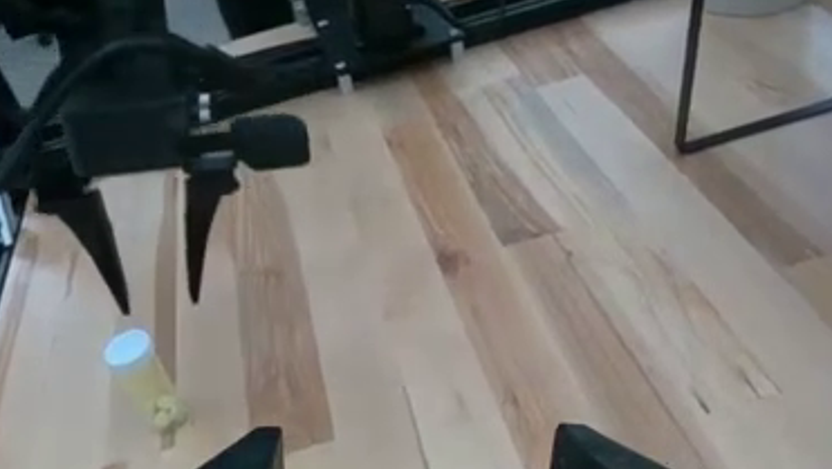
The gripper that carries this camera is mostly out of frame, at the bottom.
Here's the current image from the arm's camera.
the chunkier white labelled bottle sideways correction (cm; count right as positive) = -12.7
fingertip approach offset of the chunkier white labelled bottle (cm) = 26.1
